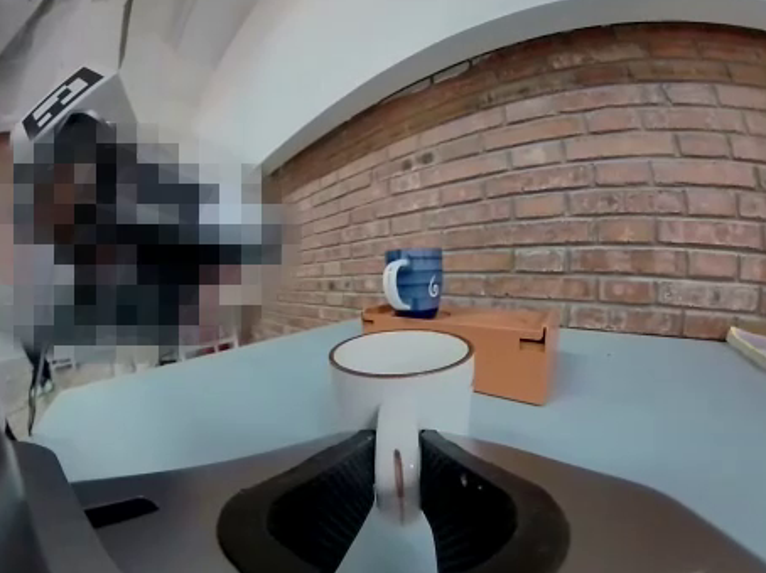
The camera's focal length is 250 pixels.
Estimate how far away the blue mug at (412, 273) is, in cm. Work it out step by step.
Actual size ≈ 8.3 cm
Edges: (412, 248), (412, 315)
Size in pixels = 315 − 248 = 67 px
Distance = focal length × actual size / size in pixels = 250 × 8.3 / 67 = 31.0 cm
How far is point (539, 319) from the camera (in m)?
0.281
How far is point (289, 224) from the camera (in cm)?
112.2
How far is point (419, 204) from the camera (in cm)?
67.1
